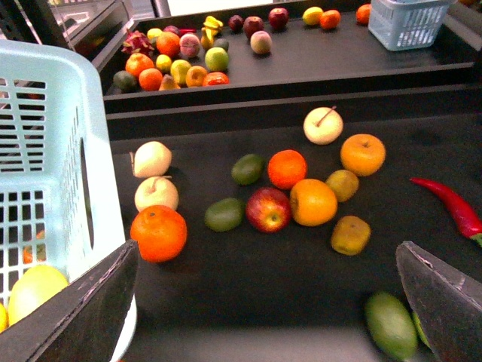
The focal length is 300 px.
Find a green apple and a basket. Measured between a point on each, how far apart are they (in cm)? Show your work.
Green apple: at (216, 58), depth: about 105.2 cm
Basket: at (407, 24), depth: about 98.1 cm
Gap across the image: about 64.3 cm
Depth gap = 105.2 - 98.1 = 7.1 cm
Straight-line distance = sqrt(gap across the image^2 + depth gap^2) = sqrt(64.3^2 + 7.1^2) = 64.7 cm
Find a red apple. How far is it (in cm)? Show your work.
Pixel: (268, 209)
Opposite edges: (245, 210), (290, 210)
Size in the image = 290 - 245 = 45 px
True size: about 8.1 cm
Distance = focal length * true size / size in the image = 300 * 8.1 / 45 = 54.0 cm
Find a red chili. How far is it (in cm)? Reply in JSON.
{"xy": [469, 224], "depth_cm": 51.1}
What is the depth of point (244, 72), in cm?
105.7
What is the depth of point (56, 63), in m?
0.277
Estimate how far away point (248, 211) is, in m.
0.556
